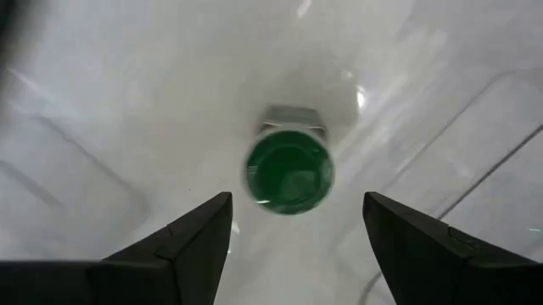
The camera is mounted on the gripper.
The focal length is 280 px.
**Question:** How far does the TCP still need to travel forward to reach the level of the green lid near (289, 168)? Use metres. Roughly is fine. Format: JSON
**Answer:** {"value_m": 0.03}

